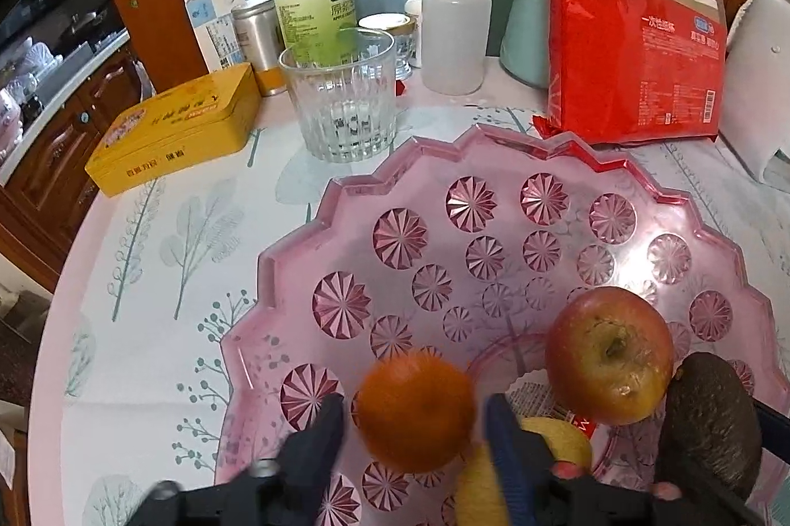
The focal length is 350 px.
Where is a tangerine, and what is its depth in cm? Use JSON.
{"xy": [413, 402], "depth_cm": 9.7}
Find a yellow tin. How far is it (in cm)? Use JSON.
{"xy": [201, 120], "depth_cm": 22.1}
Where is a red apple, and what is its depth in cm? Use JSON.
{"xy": [610, 351], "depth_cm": 12.8}
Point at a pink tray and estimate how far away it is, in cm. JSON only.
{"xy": [458, 251], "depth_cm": 17.9}
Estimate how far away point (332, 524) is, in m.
0.112
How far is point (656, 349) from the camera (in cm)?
12.2
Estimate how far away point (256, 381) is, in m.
0.119
